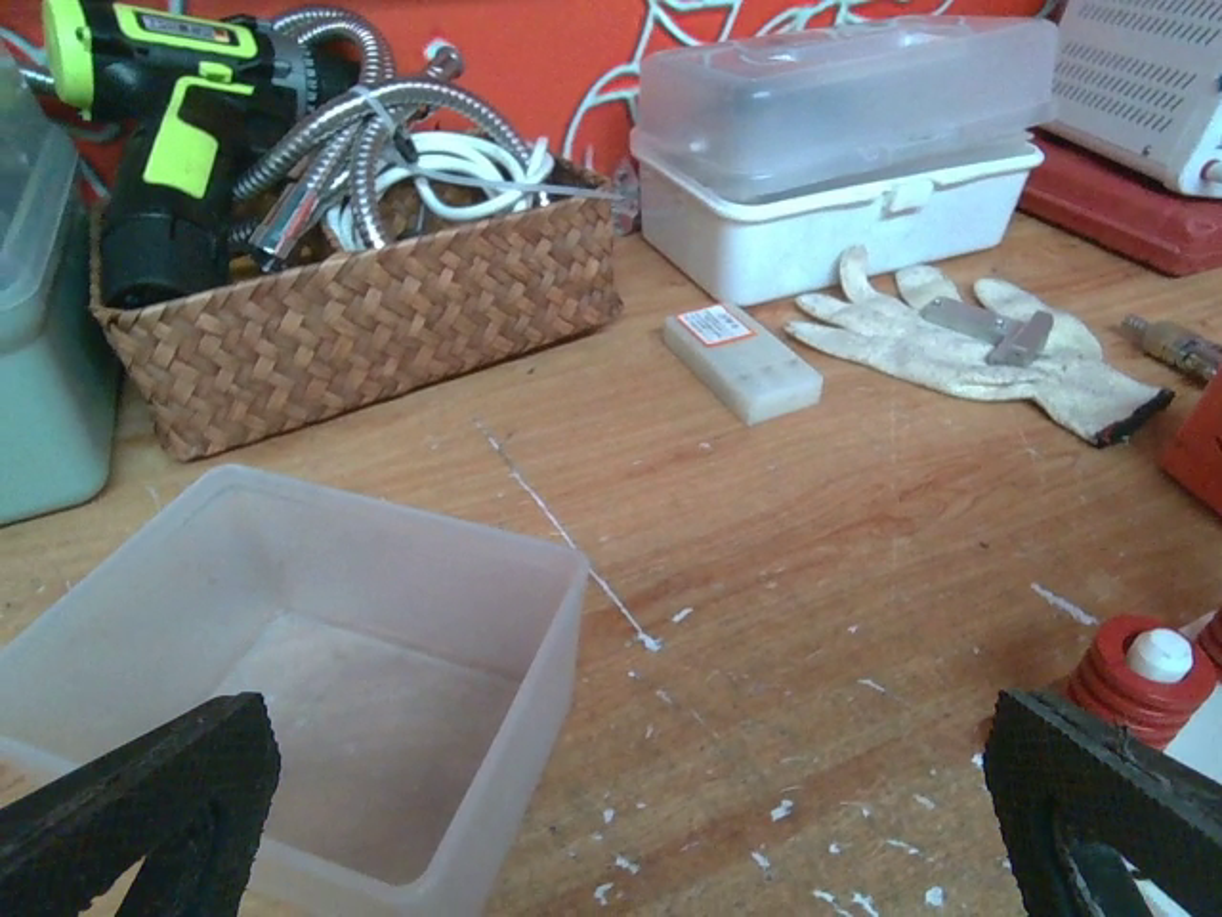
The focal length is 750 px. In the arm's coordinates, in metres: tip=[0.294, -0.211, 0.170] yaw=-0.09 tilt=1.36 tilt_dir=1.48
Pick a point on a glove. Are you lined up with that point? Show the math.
Glove: at (881, 333)
Going straight down, the gripper lands: below the image
Error right in the image ≈ 0.156 m
Error up in the image ≈ 0.361 m
Image right, in the arm's axes = (cos(yaw), sin(yaw)) = (cos(-0.09), sin(-0.09)) = (0.996, -0.090)
Image up, in the arm's axes = (-sin(yaw), cos(yaw)) = (0.090, 0.996)
Move = error right * image right + error up * image up = 0.156 * (0.996, -0.090) + 0.361 * (0.090, 0.996) = (0.188, 0.346) m
New position = tip + move = (0.294, -0.211) + (0.188, 0.346) = (0.482, 0.135) m
Length of the move = sqrt(0.188^2 + 0.346^2) = 0.394 m
Lined up (within 0.02 m)? 0.394 >= 0.02, so no
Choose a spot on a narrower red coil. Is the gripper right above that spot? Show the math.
Narrower red coil: at (1156, 707)
Going straight down, the gripper lands: below the image
Error right in the image ≈ 0.144 m
Error up in the image ≈ 0.064 m
Image right, in the arm's axes = (cos(yaw), sin(yaw)) = (cos(-0.09), sin(-0.09)) = (0.996, -0.090)
Image up, in the arm's axes = (-sin(yaw), cos(yaw)) = (0.090, 0.996)
Move = error right * image right + error up * image up = 0.144 * (0.996, -0.090) + 0.064 * (0.090, 0.996) = (0.149, 0.051) m
New position = tip + move = (0.294, -0.211) + (0.149, 0.051) = (0.443, -0.160) m
Length of the move = sqrt(0.149^2 + 0.051^2) = 0.157 m
Lined up (within 0.02 m)? 0.157 >= 0.02, so no
